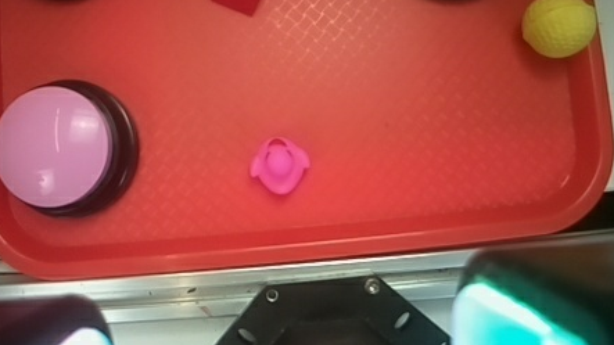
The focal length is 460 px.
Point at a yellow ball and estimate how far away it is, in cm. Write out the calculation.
Position in the image: (559, 25)
Edge pixels: (523, 25), (596, 25)
Size in the image = 596 - 523 = 73 px
Actual size: about 4.1 cm
Distance from the camera = focal length * actual size / size in the image = 460 * 4.1 / 73 = 25.8 cm
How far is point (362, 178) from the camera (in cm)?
28.5
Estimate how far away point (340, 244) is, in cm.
27.1
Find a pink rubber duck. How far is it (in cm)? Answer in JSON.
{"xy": [279, 165], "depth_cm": 26.6}
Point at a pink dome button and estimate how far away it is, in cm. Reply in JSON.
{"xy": [57, 147], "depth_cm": 25.4}
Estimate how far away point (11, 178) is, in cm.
25.4
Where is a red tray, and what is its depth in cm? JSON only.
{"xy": [452, 139], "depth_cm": 28.8}
